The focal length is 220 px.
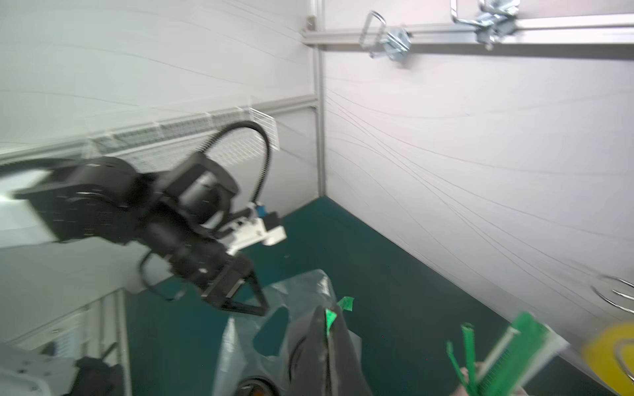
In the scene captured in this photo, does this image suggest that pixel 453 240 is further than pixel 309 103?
No

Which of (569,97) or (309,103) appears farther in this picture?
(309,103)

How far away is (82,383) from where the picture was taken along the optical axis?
0.344m

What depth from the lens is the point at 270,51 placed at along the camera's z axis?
66.0 cm

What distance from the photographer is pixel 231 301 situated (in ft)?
0.973

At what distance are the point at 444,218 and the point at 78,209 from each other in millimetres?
678

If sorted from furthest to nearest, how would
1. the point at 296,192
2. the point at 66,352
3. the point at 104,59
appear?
the point at 296,192 → the point at 66,352 → the point at 104,59

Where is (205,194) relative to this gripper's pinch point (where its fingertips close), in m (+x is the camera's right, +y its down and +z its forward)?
(-0.147, -0.050, 0.184)

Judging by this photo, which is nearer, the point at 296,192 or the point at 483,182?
the point at 483,182

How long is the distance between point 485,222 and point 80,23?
91.5cm

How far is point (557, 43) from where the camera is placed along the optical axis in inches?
12.68

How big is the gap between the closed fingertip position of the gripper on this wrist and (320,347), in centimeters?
2.2

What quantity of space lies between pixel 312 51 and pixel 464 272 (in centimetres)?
78.2

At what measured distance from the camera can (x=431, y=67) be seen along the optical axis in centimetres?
49.8

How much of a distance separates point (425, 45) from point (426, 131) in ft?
0.579

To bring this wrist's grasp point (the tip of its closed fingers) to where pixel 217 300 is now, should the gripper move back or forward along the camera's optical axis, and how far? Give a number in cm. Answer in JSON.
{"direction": "forward", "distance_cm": 18.9}

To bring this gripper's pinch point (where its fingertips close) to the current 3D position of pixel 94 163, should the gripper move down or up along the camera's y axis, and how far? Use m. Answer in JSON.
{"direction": "up", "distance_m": 0.082}

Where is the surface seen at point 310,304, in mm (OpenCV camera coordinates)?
(-21, 200, 432)

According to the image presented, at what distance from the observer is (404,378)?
466 millimetres

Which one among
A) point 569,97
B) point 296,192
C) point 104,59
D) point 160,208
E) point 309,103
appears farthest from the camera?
point 296,192

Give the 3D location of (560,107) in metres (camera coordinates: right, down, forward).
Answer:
(0.400, -0.135, 0.370)

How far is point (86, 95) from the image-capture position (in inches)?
17.92

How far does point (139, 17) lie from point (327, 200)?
2.439ft

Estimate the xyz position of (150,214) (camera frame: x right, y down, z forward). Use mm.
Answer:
(-195, 22, 253)

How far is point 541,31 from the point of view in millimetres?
332

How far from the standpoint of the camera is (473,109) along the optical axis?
18.27 inches

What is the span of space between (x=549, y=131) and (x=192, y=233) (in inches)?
23.44
